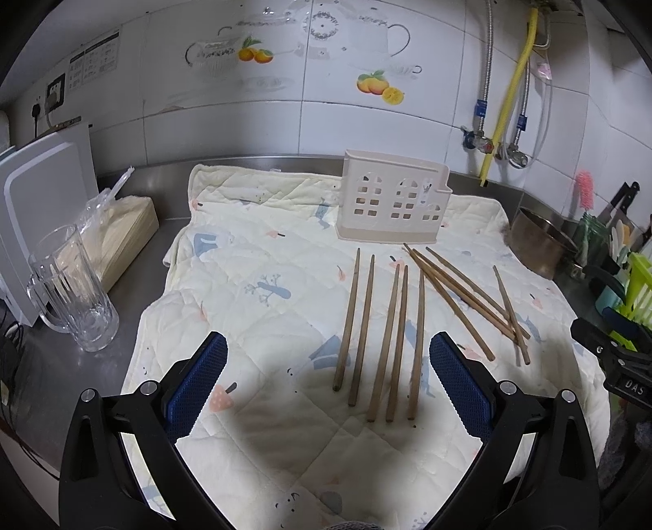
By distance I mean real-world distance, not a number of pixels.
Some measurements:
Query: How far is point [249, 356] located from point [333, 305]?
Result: Roughly 118 mm
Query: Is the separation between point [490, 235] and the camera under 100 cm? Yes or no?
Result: Yes
